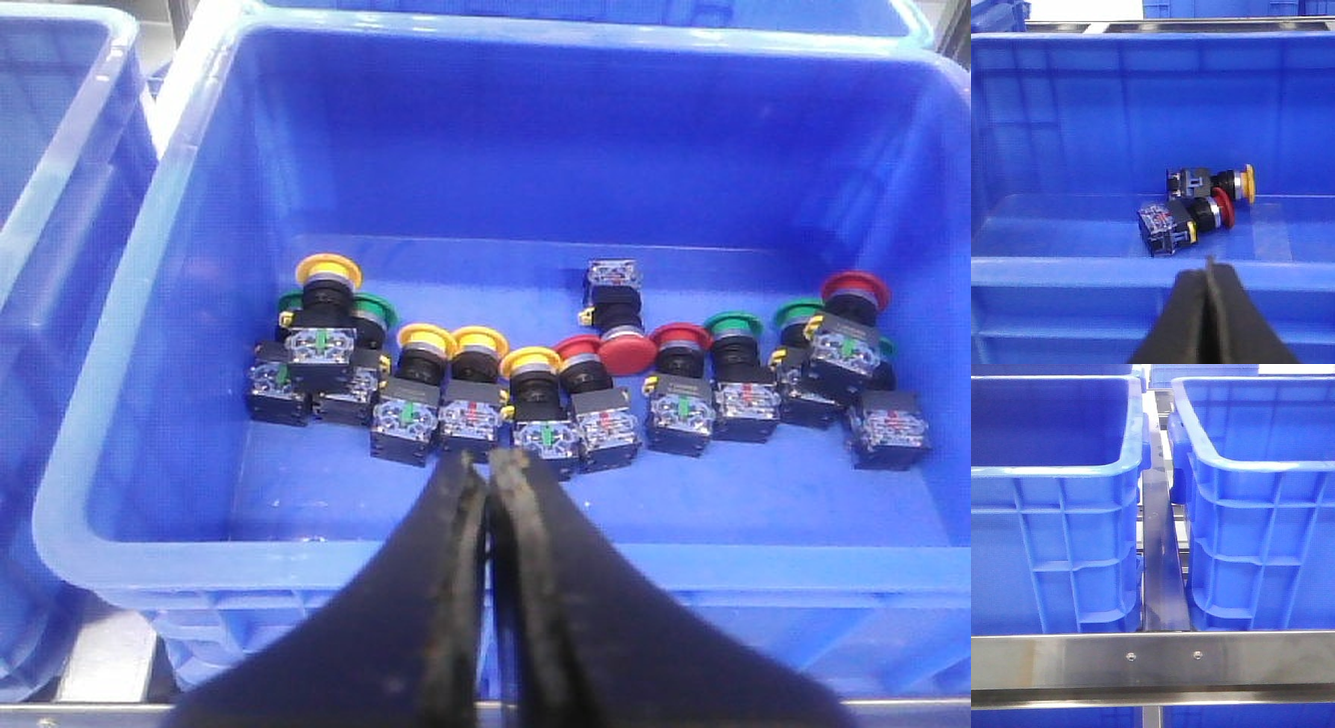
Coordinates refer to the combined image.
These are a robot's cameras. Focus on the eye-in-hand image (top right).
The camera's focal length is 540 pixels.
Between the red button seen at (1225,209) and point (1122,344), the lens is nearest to point (1122,344).
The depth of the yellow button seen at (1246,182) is 470 mm.
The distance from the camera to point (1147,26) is 1035 mm.
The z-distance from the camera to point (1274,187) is 492 mm.
